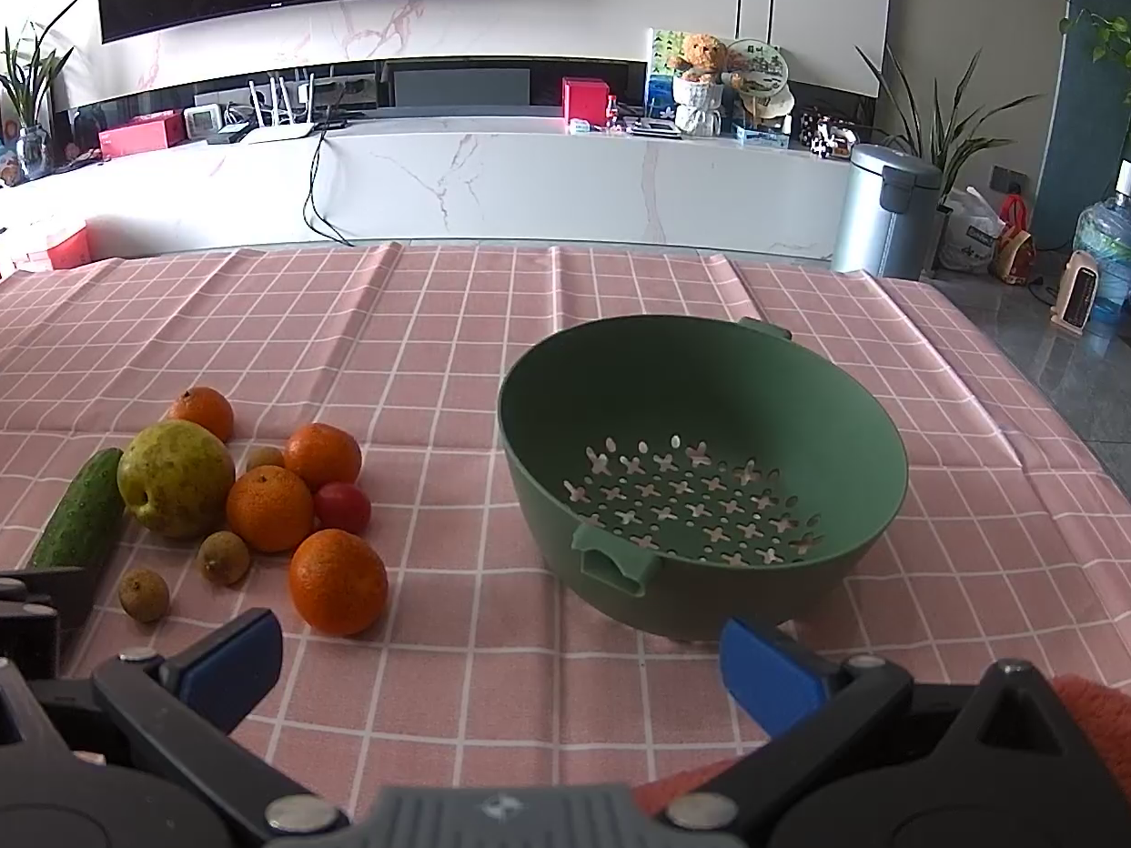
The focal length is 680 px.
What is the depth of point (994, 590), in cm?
29.9
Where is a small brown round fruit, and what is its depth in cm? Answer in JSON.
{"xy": [142, 587], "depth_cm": 28.3}
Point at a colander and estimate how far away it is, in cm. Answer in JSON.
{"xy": [698, 471], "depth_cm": 37.3}
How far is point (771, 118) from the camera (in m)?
1.655
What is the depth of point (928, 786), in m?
0.054
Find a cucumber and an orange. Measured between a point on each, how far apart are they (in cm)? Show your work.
Cucumber: pixel (82, 530), depth ≈ 29.6 cm
Orange: pixel (339, 579), depth ≈ 27.2 cm
Gap across the image ≈ 14.7 cm
Depth gap = 29.6 - 27.2 = 2.4 cm
Straight-line distance = √(gap across the image² + depth gap²) = √(14.7² + 2.4²) = 14.9 cm
